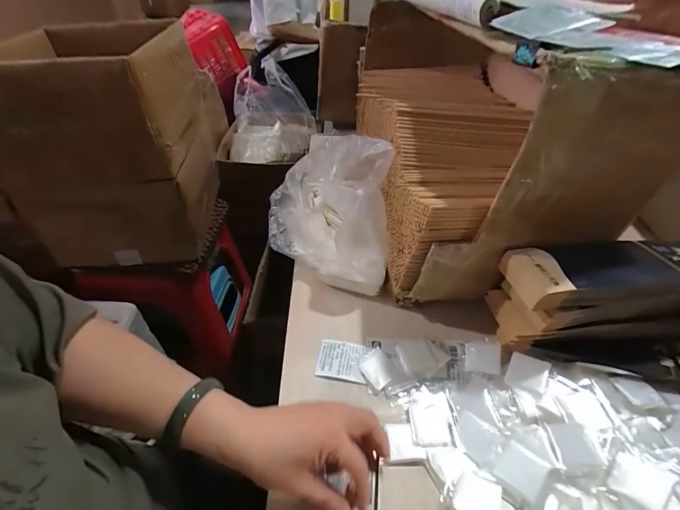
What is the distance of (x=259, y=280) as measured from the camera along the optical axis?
0.946 metres

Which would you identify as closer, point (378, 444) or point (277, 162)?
point (378, 444)

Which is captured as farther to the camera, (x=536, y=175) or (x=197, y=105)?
(x=197, y=105)

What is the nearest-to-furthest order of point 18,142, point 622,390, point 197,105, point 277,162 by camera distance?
point 622,390 < point 18,142 < point 197,105 < point 277,162

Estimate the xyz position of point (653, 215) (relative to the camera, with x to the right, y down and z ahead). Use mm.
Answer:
(464, -58, 515)

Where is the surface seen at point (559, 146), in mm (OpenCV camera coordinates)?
(200, -99, 318)

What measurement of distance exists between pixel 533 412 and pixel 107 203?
2.478ft

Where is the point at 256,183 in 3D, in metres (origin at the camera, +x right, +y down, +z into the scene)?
(-0.236, -0.202, 0.981)

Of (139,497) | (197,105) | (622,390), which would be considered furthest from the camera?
(197,105)

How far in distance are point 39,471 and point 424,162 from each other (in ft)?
1.544

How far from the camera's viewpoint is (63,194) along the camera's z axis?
647 millimetres

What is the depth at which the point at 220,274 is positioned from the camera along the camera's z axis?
3.345 feet

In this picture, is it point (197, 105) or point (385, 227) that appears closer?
point (385, 227)

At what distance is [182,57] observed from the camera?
0.682 metres

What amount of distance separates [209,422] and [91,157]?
54.4 centimetres

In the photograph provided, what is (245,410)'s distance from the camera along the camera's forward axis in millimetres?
319

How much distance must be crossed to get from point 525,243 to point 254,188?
0.770m

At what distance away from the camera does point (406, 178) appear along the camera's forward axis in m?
0.462

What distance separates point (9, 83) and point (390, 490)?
0.777m

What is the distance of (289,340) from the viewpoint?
482 millimetres

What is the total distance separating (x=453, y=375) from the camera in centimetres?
42.6

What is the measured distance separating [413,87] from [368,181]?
436mm

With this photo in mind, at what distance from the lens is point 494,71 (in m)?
0.637
